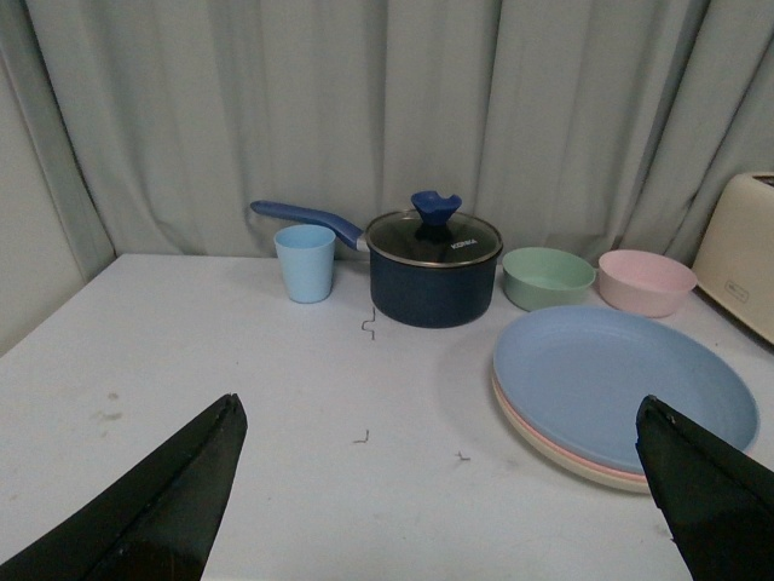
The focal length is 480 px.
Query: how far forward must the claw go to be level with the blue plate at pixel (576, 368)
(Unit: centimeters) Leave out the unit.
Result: 32.3
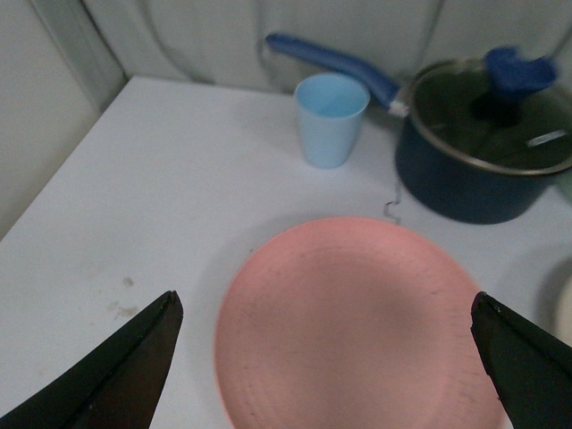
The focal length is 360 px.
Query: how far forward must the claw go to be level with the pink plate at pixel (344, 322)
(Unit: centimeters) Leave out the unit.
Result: 14.6
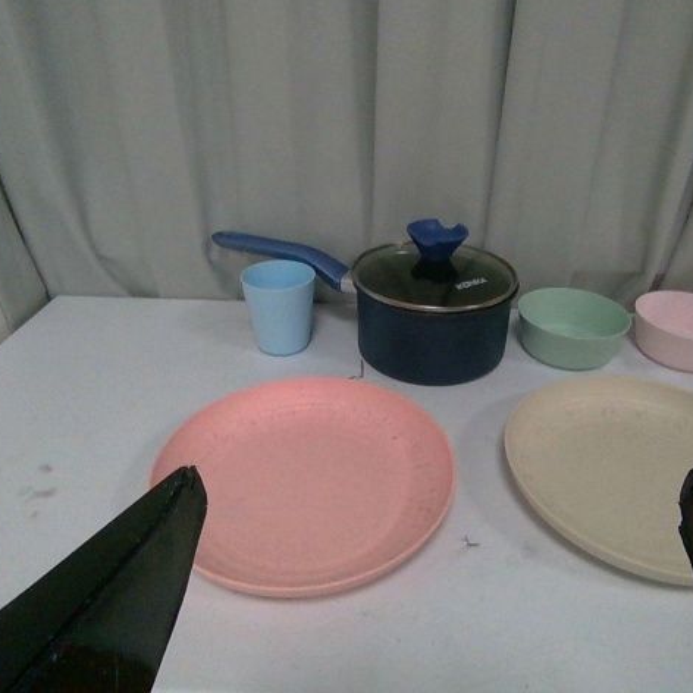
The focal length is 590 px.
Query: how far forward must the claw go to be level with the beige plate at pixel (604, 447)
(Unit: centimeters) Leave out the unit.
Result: 31.1
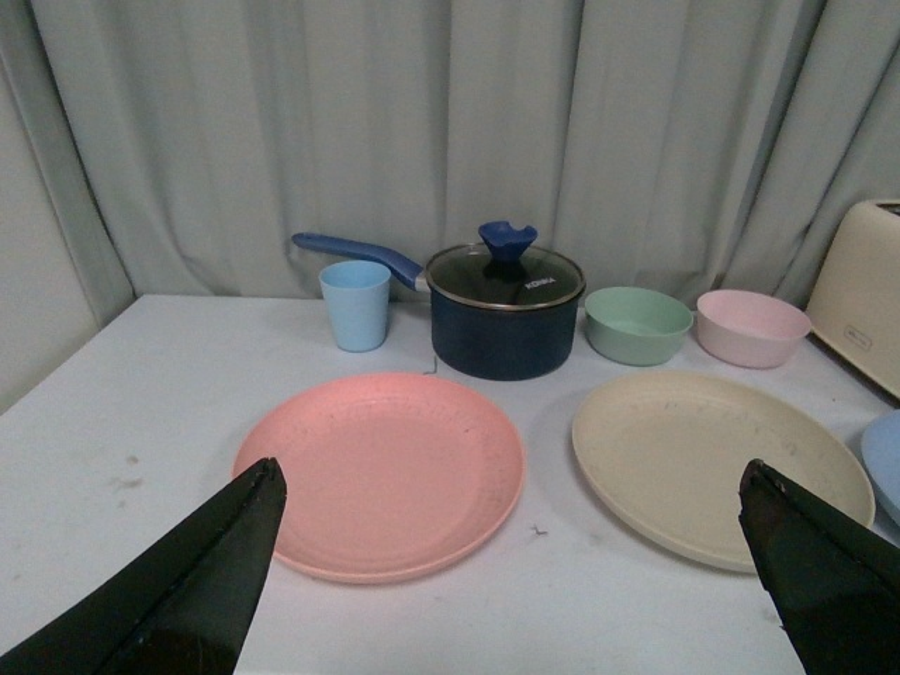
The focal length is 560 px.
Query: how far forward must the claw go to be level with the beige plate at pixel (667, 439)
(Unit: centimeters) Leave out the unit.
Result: 31.1
